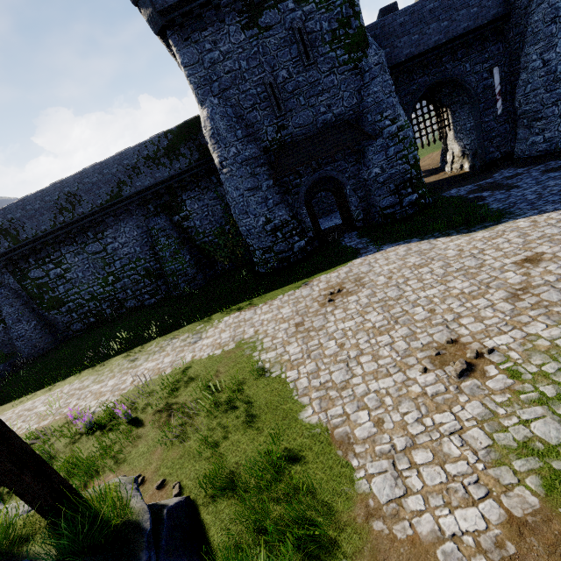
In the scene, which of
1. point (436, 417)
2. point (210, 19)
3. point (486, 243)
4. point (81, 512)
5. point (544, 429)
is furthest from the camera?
point (210, 19)

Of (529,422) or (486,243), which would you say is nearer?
(529,422)

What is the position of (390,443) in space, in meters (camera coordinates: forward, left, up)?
(5.28, -2.07, -3.06)

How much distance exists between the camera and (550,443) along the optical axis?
4.33 meters

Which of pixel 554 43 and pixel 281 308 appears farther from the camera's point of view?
pixel 554 43

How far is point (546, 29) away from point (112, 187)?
90.6 feet

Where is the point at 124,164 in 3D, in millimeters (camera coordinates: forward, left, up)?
(18641, 10398, 7718)

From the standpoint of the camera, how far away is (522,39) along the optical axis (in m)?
17.3

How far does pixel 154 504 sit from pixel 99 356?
13.3 metres

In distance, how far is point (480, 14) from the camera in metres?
17.3

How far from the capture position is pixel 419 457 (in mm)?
4883

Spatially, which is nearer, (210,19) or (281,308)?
(281,308)

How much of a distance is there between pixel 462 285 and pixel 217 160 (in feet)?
46.1

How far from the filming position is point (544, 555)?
3402mm

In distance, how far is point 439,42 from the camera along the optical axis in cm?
1764

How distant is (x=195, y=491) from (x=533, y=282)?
9792 millimetres

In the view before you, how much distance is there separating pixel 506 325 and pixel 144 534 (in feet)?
26.7

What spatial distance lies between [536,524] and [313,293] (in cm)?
908

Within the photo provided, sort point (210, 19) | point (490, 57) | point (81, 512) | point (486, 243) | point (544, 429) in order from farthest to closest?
point (490, 57) > point (210, 19) > point (486, 243) > point (544, 429) > point (81, 512)

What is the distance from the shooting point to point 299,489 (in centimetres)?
519

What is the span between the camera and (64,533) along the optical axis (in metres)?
3.62

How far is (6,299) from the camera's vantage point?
834 inches

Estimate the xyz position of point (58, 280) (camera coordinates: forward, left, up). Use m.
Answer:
(21.59, 17.11, -0.03)
